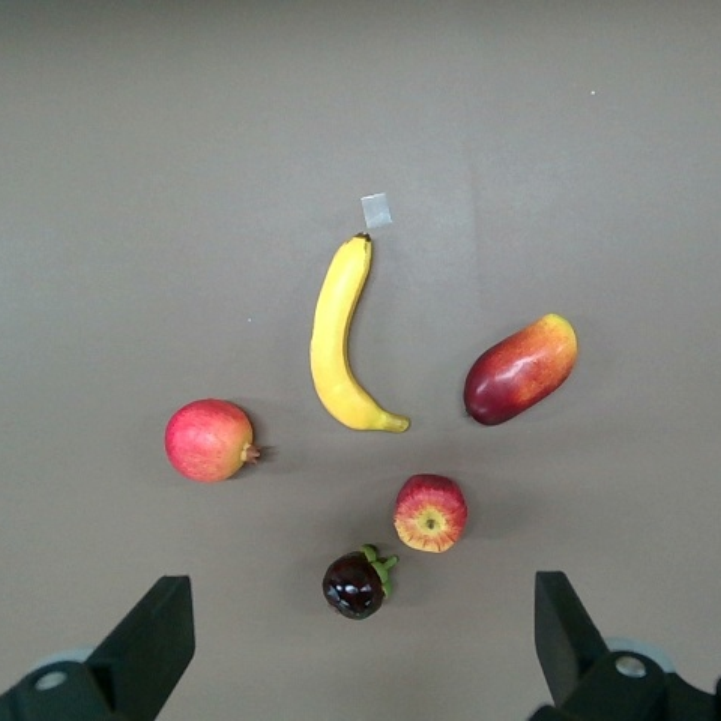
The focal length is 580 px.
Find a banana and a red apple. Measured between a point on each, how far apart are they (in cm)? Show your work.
Banana: pixel (347, 401), depth ≈ 54.1 cm
Red apple: pixel (431, 502), depth ≈ 52.1 cm
Difference across the image ≈ 11.8 cm
Depth difference = 54.1 − 52.1 = 2.0 cm
Distance = √(difference across the image² + depth difference²) = √(11.8² + 2.0²) = 12.0 cm
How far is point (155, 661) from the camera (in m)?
0.128
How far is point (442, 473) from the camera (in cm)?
57.5
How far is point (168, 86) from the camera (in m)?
0.550
